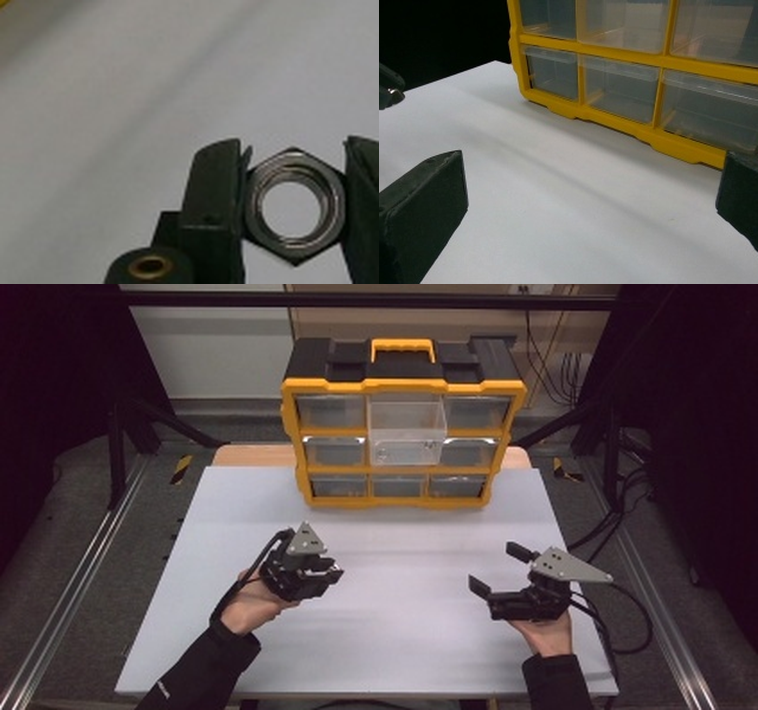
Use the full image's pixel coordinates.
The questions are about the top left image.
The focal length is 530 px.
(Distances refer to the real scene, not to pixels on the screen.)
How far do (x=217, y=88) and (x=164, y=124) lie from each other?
1.26 inches

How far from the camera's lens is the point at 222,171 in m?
0.090

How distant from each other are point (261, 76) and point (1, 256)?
5.68 inches

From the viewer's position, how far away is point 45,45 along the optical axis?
0.284 m

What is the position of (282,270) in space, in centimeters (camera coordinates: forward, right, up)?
(21.5, 3.9, -5.3)

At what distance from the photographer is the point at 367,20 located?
26.7cm

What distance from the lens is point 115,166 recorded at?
247 millimetres

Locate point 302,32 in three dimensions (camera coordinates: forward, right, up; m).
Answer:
(0.269, 0.059, 0.056)

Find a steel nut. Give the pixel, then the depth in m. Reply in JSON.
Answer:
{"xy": [297, 207], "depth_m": 0.226}

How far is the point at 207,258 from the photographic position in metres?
0.075

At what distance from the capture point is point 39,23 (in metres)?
0.292

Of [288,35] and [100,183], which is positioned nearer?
[100,183]

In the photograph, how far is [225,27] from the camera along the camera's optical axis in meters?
0.276

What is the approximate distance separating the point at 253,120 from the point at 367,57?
0.221 feet

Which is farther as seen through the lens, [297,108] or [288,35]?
[288,35]

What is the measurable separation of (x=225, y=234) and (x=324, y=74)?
197 millimetres

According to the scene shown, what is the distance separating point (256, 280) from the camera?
0.215 metres
